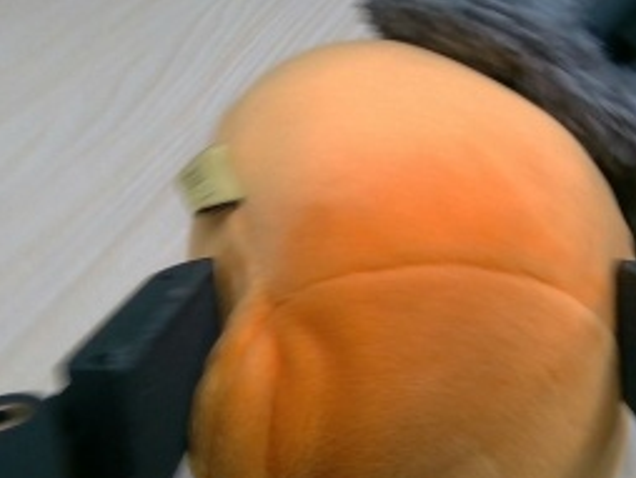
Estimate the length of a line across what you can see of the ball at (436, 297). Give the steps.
True size ≈ 6.4 cm
Opposite edges: (224, 297), (612, 297)
Size in the image = 612 − 224 = 388 px
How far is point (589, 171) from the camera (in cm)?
9.6
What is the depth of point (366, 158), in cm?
8.7
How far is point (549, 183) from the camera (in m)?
0.090
